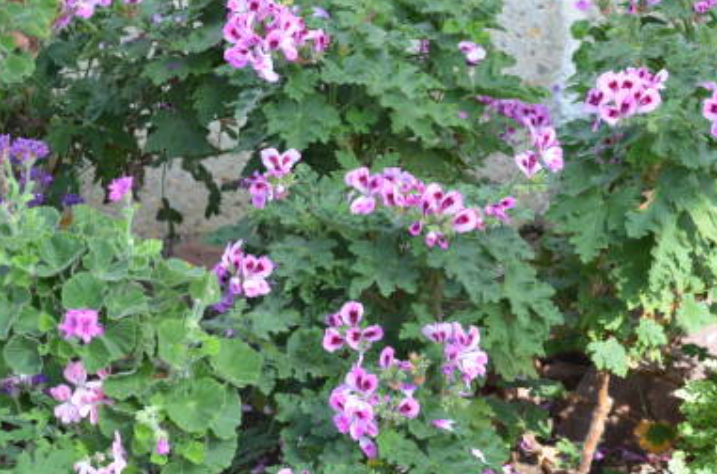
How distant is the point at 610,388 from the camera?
3.96 meters

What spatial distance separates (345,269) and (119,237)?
561mm

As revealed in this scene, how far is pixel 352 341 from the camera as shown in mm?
2642

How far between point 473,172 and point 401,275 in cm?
92

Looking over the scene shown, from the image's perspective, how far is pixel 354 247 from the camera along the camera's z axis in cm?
274

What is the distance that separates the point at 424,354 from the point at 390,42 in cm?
68

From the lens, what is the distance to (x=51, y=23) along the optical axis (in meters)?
2.84

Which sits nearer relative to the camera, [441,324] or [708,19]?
[441,324]

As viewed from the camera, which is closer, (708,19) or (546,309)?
(546,309)

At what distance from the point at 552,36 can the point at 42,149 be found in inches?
74.3

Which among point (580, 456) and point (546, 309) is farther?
point (580, 456)

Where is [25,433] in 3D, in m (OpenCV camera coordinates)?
(-0.55, 0.33, 2.42)

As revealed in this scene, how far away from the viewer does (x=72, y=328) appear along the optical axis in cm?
231

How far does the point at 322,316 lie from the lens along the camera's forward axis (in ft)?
9.06

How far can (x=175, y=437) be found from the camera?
2.43 metres

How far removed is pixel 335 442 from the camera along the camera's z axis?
2.62 metres

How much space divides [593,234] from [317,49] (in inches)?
28.9

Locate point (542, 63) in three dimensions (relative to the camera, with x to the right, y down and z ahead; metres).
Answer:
(0.57, -0.54, 4.50)

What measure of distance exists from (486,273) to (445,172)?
1.71 ft

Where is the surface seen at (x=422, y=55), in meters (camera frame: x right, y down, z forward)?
(0.14, -0.40, 3.20)

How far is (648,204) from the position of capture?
10.4ft
